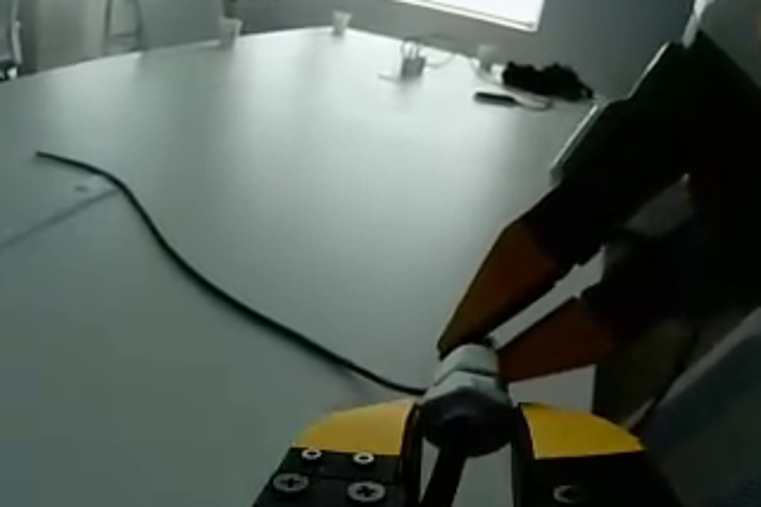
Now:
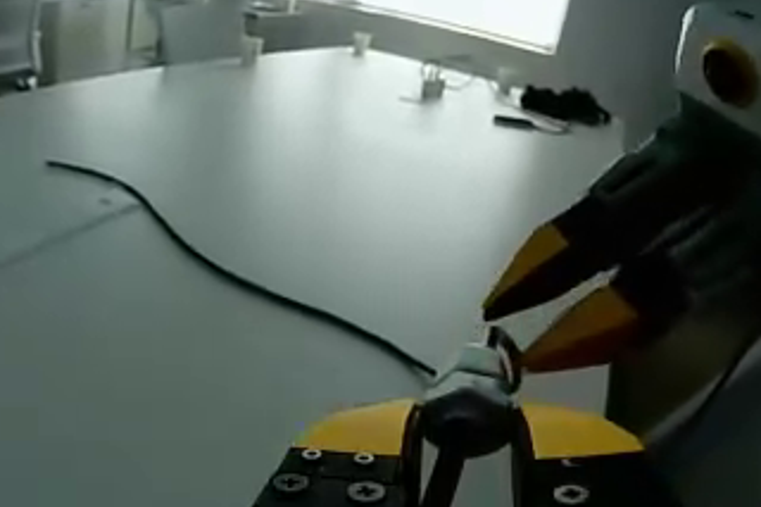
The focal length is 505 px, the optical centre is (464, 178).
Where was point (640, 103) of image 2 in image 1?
[622, 79]
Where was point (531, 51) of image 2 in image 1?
[512, 27]
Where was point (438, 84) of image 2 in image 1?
[418, 62]
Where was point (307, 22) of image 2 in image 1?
[287, 3]
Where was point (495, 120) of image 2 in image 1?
[477, 96]
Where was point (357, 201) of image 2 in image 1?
[336, 180]
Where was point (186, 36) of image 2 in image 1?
[165, 21]
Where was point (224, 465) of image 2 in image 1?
[204, 453]
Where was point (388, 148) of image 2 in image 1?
[368, 127]
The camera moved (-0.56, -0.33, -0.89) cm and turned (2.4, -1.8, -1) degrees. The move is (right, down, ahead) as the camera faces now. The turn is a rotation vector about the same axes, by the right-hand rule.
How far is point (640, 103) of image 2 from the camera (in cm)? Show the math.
In image 1: (622, 79)
Lens distortion: too large to triangulate
Estimated depth ≈ 238.1 cm
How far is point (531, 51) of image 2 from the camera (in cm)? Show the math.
In image 1: (512, 27)
Lens distortion: small
Corrected for the turn = (512, 27) rotated by (-2.4, 1.8, 1) degrees = (530, 50)
Shift in x = 530 − 531 = -1 px, too small to triangulate
Estimated depth ≈ 251.5 cm
